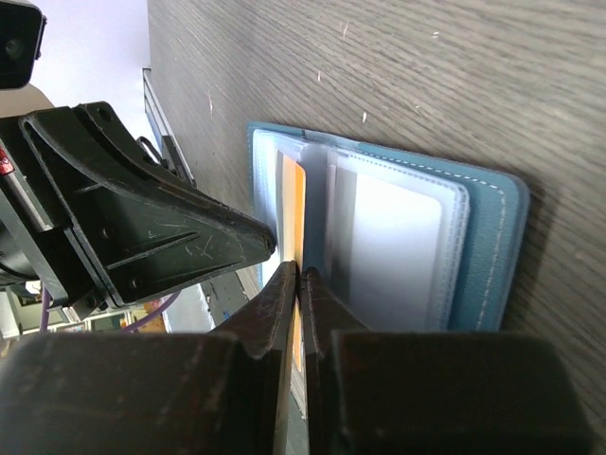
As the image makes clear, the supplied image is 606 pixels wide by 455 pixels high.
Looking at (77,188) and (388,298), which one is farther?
(77,188)

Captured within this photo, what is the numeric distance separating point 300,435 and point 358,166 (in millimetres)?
180

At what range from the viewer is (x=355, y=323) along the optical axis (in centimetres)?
8.7

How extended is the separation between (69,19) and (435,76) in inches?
24.18

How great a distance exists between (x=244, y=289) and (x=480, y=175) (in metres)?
0.22

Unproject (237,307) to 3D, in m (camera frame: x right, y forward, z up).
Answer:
(-0.055, 0.302, -0.065)

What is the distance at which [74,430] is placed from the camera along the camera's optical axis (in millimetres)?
29

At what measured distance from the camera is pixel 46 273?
0.17 metres

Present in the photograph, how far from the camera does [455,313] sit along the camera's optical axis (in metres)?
0.09

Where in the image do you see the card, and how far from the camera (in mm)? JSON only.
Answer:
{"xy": [294, 203], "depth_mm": 146}

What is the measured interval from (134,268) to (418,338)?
0.19m

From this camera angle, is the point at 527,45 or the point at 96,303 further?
the point at 96,303

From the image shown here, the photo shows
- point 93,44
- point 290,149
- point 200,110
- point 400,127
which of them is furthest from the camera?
point 93,44

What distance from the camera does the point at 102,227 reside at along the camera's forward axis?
18.1 centimetres

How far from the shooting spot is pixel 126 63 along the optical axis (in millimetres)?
595

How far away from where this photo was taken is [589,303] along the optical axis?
0.241ft

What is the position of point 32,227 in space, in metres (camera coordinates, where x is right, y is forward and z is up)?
(-0.123, 0.167, 0.000)

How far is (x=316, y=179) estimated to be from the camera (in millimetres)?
138
